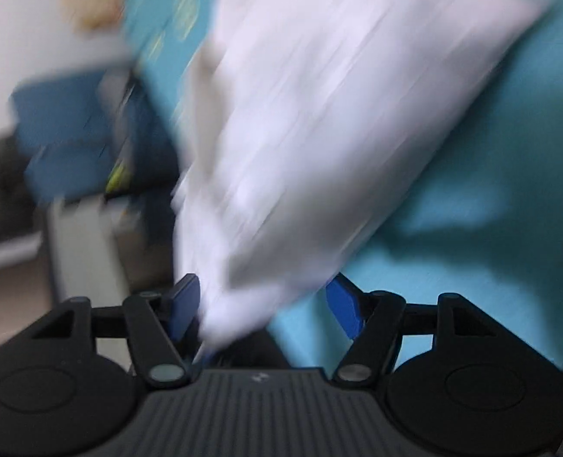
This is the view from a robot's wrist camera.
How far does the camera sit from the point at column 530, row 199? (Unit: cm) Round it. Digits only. 10
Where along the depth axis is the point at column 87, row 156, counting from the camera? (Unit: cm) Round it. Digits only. 132
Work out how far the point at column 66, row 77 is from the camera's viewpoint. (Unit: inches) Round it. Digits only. 41
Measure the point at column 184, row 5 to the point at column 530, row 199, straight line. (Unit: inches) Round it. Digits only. 17
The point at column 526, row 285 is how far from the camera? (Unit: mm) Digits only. 112
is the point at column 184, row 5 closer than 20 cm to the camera No
